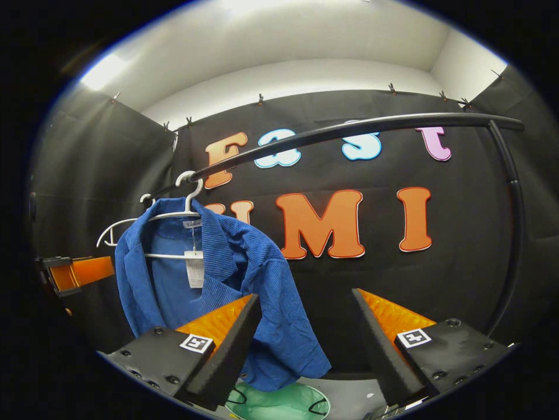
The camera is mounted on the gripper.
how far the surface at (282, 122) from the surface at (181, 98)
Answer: approx 112.7 centimeters
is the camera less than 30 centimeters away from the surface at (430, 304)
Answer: No.
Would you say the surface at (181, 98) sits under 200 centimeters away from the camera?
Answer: Yes.
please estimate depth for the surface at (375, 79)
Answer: It's roughly 81.4 centimeters from the lens.
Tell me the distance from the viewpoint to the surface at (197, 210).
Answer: 34.2 centimeters from the camera.
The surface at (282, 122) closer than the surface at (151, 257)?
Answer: No.
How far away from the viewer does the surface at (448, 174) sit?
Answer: It's roughly 57.6 centimeters from the lens.
